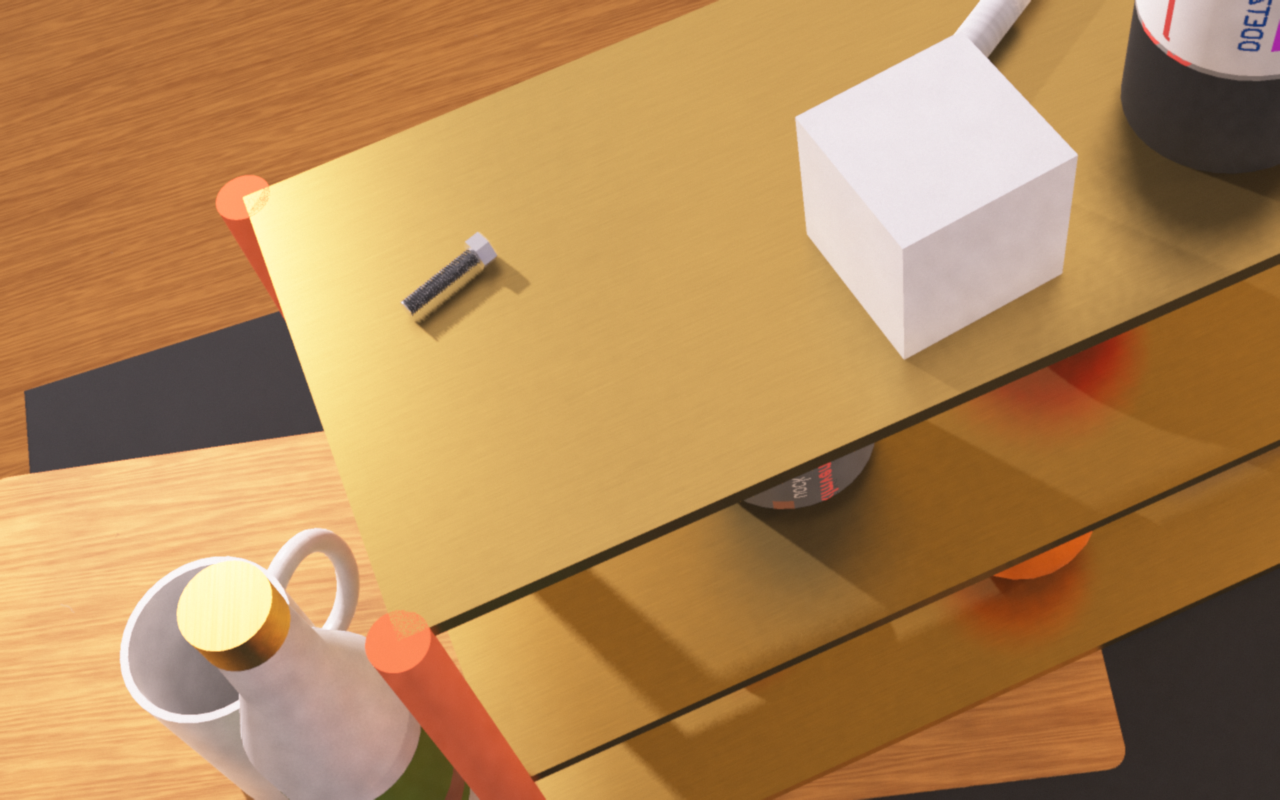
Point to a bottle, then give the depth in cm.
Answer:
(310, 697), 52.1 cm

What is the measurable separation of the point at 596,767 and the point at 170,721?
7.05 inches

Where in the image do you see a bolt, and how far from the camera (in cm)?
(452, 272), 48.0 cm

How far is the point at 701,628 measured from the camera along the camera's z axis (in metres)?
0.56

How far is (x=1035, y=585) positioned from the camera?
68.6 cm

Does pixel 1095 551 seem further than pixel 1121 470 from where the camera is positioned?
Yes

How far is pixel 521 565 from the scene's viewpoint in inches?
17.06

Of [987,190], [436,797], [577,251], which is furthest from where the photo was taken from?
[436,797]

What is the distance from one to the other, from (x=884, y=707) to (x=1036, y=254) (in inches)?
11.24

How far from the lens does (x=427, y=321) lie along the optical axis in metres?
0.48

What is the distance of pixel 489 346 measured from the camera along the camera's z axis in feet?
1.55

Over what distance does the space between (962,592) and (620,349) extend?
0.937 feet

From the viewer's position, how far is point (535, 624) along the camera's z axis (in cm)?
56.8

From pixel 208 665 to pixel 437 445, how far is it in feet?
0.91

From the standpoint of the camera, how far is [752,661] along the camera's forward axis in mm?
549

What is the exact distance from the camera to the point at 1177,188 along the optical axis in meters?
0.46

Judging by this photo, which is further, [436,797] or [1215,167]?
[436,797]

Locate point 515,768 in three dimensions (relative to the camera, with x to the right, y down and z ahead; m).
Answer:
(-0.040, 0.120, 0.516)

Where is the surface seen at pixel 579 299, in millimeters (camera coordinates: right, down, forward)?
(-18, -30, 476)
